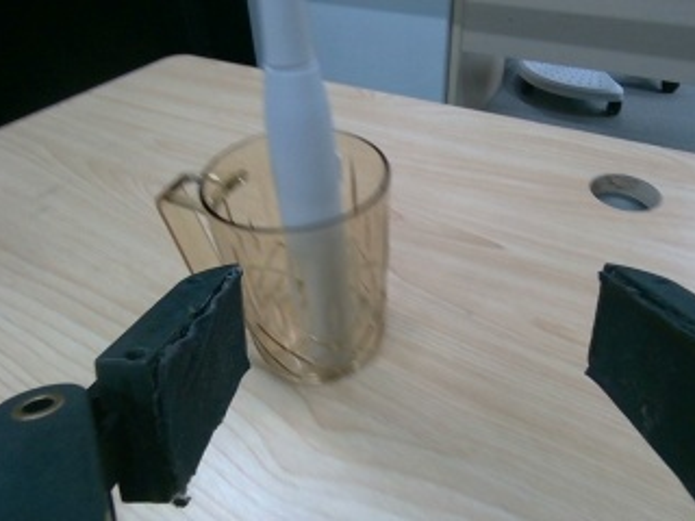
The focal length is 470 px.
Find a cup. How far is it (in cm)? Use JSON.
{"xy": [203, 198], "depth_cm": 18.4}
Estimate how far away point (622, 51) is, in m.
1.17
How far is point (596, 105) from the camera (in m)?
1.70
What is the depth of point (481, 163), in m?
0.38
